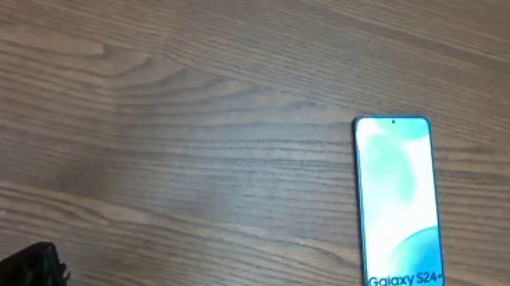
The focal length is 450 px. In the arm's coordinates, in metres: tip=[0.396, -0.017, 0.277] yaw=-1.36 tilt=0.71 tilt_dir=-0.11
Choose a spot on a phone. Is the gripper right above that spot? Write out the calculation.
Phone: at (402, 257)
Going straight down, the gripper lands at: (187, 221)
Error right in the picture ~ 0.186 m
Error up in the picture ~ -0.031 m
Picture right, in the arm's axes = (cos(yaw), sin(yaw)) = (cos(-1.36), sin(-1.36)) = (0.209, -0.978)
Picture up, in the arm's axes = (-sin(yaw), cos(yaw)) = (0.978, 0.209)
Move = error right * picture right + error up * picture up = 0.186 * (0.209, -0.978) + (-0.031) * (0.978, 0.209) = (0.009, -0.188) m
Target = tip + move = (0.396, -0.017) + (0.009, -0.188) = (0.405, -0.205) m
Distance to move = sqrt(0.009**2 + (-0.188)**2) = 0.188 m
Lined up (within 0.02 m)? 0.188 >= 0.02, so no
